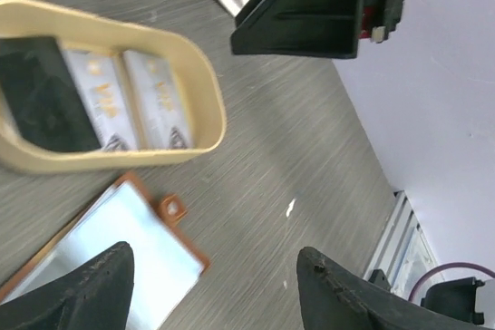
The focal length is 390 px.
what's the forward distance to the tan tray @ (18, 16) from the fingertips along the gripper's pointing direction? 16.2 cm.
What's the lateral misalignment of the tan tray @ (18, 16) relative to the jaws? 12.3 cm to the left.
